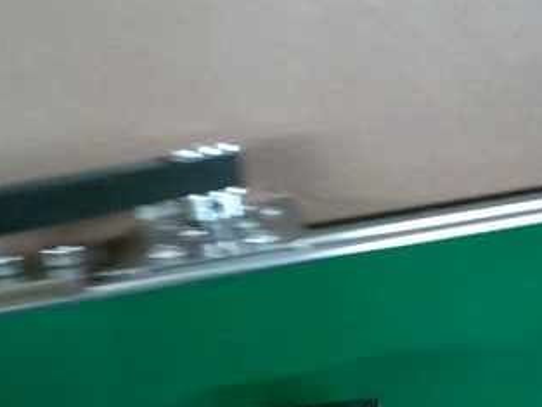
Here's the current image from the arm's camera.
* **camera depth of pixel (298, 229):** 0.227m
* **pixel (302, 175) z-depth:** 0.237m
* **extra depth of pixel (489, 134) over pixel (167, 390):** 0.064m
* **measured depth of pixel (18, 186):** 0.192m
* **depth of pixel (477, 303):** 0.173m
